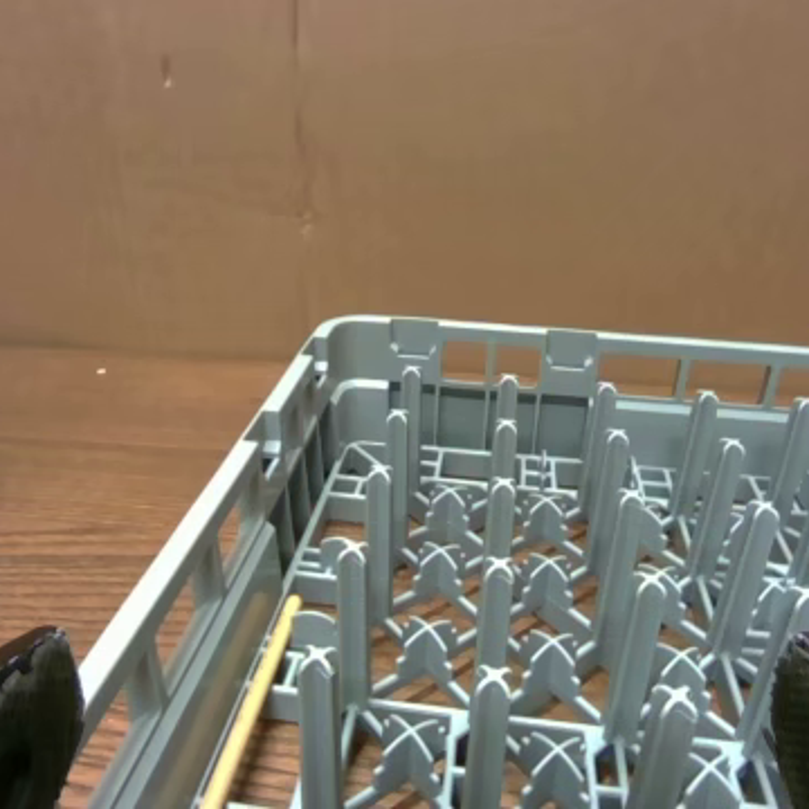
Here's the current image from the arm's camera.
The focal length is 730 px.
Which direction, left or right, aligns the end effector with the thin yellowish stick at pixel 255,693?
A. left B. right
A
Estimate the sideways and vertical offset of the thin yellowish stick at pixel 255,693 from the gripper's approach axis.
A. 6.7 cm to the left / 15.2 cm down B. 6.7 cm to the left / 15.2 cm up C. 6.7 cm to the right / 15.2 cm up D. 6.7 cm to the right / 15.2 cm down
A
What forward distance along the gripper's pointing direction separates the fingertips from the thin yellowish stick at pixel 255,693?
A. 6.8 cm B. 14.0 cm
B
